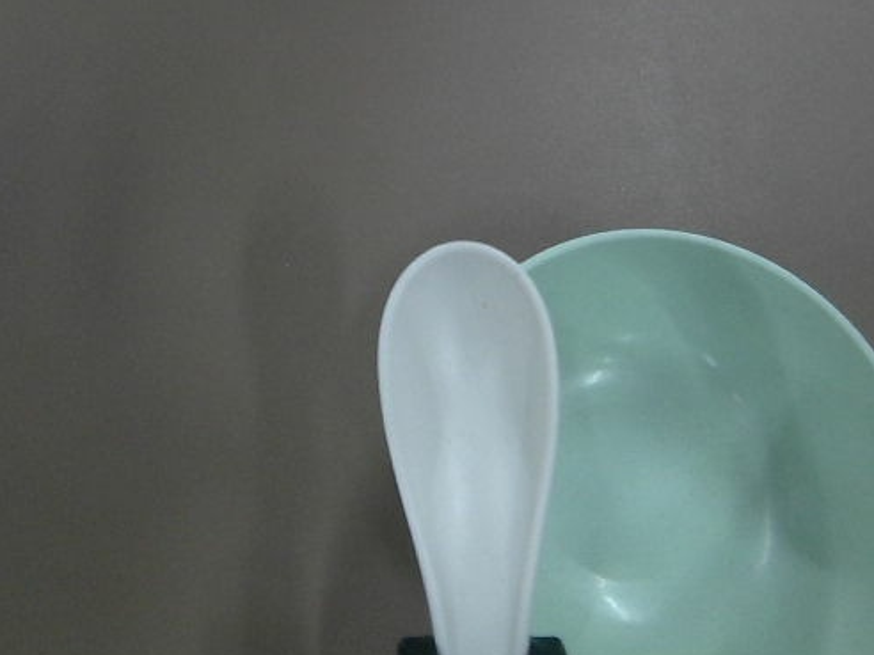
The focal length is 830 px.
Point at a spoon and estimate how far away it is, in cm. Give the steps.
Location: (468, 354)
Endpoints: (391, 452), (553, 452)
Size in pixels = 553 - 391 = 162 px
True size ~ 3.3 cm
Distance = focal length * true size / size in pixels = 830 * 3.3 / 162 = 16.9 cm
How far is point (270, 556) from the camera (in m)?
0.253
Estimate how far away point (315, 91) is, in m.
0.316
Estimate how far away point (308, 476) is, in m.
0.262
